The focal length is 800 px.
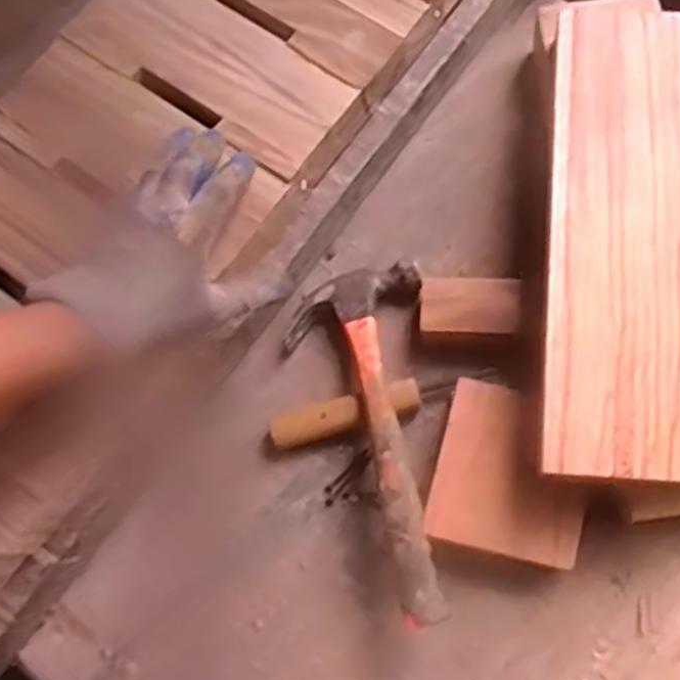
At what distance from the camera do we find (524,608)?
0.623 m

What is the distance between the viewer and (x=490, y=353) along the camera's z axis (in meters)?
0.653

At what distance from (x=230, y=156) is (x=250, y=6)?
150 mm

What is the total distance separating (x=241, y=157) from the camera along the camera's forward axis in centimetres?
63.7

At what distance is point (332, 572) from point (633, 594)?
0.241m

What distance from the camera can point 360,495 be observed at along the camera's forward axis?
662 millimetres

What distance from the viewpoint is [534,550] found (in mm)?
595

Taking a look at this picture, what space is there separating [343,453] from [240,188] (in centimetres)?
22.9

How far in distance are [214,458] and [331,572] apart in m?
0.137

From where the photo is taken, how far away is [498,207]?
69.4 cm

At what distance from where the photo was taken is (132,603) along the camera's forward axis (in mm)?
686

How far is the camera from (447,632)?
2.065 feet

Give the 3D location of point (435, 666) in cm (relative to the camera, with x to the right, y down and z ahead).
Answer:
(7.7, 25.4, 62.4)

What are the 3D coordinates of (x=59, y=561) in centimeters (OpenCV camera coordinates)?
(-20.8, 16.9, 65.8)

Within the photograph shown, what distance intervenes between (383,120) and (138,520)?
15.49 inches

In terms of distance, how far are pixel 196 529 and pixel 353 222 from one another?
29.5 centimetres

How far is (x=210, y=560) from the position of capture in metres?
0.681

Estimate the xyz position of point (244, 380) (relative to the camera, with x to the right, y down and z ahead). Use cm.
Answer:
(-7.6, 3.4, 70.3)
